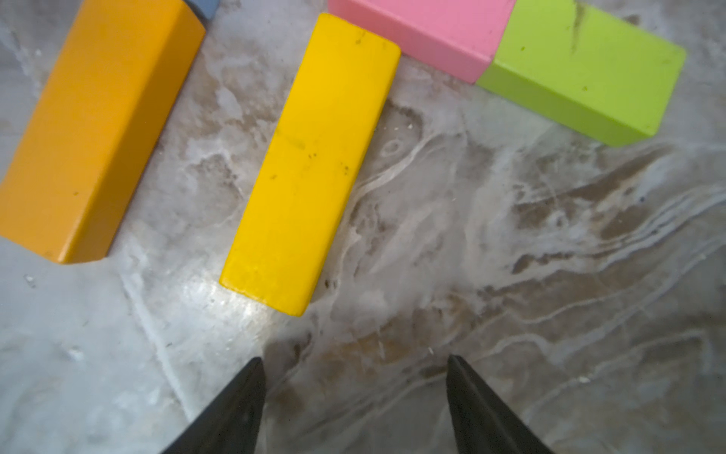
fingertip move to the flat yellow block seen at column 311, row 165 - 1.6 centimeters left, then 6.7 centimeters up, then 1.9 centimeters forward
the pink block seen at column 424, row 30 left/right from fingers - 2.1 centimeters right
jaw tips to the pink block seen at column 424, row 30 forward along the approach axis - 3.9 centimeters
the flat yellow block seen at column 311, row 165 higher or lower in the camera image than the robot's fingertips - higher
